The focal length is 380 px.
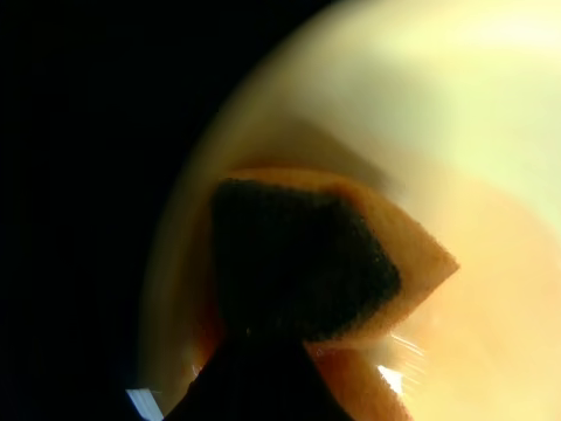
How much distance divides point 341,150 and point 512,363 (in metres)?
0.096

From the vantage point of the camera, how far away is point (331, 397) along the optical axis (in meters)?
0.062

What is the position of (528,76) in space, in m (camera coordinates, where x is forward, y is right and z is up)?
(0.119, 0.075, 0.041)

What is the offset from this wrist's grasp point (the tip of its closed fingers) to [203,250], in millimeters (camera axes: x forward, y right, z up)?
(10, -15, 23)

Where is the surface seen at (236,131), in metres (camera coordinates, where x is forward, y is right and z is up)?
(0.105, -0.012, 0.022)

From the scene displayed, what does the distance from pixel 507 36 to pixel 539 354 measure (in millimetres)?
106

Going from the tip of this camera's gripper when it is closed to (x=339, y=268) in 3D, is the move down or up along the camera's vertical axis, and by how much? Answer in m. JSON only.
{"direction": "up", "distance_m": 0.019}

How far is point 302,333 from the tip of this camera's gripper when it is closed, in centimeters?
1.2

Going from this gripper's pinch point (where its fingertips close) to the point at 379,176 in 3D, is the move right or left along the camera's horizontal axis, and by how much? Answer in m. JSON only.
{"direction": "right", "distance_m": 0.036}

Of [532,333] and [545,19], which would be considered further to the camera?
[532,333]

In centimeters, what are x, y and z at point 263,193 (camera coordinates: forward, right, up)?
(10.1, -0.5, 0.4)

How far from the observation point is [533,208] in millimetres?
127

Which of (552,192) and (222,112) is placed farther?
(552,192)

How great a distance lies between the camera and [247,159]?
0.350 ft

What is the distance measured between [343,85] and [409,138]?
2.6cm

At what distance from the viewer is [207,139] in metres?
0.103

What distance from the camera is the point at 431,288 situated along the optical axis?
12.5cm

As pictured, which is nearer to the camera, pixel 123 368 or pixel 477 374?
pixel 123 368

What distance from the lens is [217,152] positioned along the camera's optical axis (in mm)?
104

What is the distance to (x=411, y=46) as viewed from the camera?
0.365 feet

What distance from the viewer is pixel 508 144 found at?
0.123 meters

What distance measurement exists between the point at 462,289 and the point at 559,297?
0.036 metres

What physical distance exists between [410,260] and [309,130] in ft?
0.170

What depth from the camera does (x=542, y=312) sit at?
0.438 ft

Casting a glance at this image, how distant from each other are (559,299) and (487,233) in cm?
3.7
